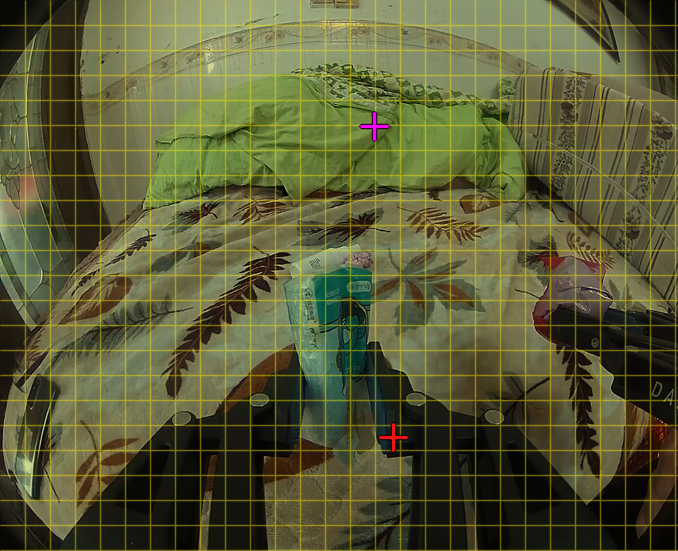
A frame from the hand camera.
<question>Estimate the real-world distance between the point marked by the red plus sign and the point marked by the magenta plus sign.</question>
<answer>644 mm</answer>
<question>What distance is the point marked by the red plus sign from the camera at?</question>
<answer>66 mm</answer>
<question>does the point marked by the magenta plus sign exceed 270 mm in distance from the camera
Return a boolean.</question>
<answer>true</answer>
